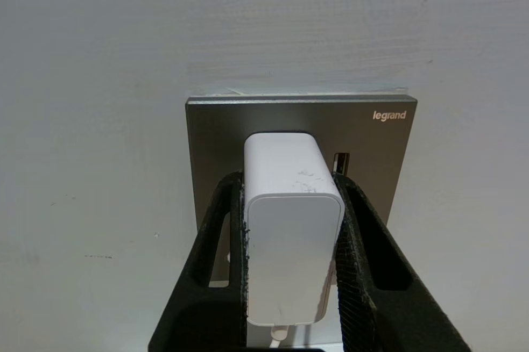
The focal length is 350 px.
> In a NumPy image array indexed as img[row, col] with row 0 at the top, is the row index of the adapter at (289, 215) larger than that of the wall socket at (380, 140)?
yes
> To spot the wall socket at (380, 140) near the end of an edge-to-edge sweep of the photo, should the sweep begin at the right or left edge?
left
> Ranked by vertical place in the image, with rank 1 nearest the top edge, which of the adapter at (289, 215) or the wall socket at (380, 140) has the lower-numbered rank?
the wall socket
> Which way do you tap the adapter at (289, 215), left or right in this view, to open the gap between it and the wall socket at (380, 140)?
left
